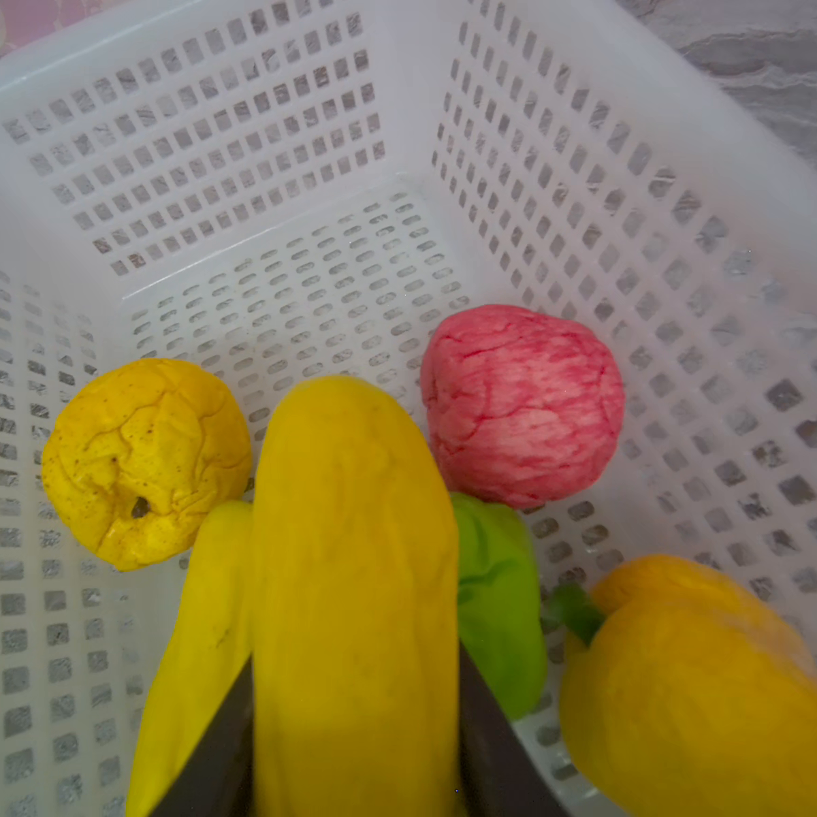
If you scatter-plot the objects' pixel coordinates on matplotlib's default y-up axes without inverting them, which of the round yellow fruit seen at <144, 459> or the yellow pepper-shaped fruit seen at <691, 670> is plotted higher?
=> the yellow pepper-shaped fruit
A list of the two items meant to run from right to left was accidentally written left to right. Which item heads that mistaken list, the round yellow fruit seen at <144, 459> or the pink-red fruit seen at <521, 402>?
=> the round yellow fruit
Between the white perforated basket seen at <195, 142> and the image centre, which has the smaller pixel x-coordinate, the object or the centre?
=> the object
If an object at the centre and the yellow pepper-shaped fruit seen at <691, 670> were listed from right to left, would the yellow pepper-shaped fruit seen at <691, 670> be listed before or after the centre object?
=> before
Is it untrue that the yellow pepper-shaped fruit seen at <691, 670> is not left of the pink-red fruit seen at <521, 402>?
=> no
